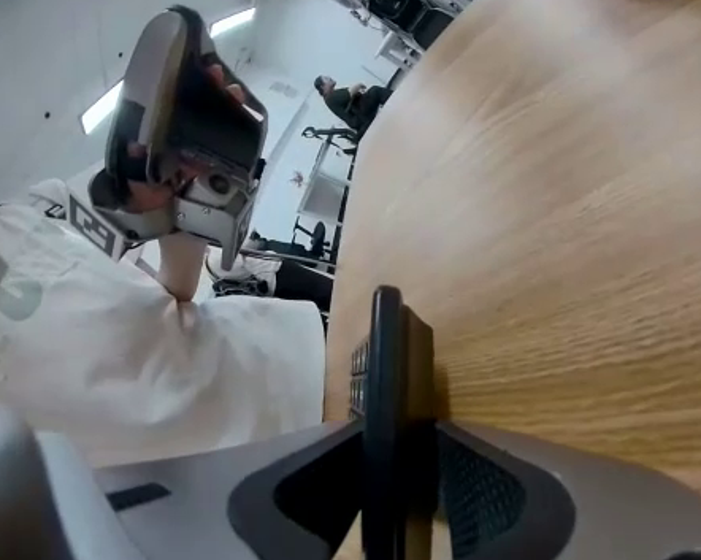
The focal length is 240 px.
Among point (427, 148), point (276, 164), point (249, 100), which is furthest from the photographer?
point (276, 164)

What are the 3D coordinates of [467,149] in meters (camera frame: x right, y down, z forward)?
(0.083, -0.101, 0.156)

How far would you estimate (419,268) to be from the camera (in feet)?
0.574

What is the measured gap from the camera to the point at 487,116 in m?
0.142

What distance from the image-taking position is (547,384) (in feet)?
0.210

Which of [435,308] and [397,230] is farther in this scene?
[397,230]

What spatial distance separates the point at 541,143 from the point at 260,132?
0.208 m

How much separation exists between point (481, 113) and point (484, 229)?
10.9cm

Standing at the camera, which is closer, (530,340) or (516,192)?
(530,340)

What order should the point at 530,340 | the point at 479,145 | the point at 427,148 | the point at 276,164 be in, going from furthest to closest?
1. the point at 276,164
2. the point at 427,148
3. the point at 479,145
4. the point at 530,340

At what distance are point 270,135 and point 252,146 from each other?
512.9 centimetres

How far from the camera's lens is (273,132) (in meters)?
4.360

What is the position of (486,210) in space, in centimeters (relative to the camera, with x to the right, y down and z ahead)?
(7.7, -4.3, 12.3)

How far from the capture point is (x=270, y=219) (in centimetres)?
392.5

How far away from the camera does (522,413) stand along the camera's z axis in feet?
0.227

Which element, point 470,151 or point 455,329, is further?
point 470,151

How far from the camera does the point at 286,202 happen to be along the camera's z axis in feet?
13.264

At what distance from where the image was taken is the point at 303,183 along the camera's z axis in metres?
4.172

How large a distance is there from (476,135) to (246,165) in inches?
7.43

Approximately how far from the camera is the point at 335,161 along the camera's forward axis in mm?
4294

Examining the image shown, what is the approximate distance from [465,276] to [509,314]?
40 millimetres

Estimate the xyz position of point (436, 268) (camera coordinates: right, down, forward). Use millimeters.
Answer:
(57, -8, 153)

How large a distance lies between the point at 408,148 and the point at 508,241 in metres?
0.220
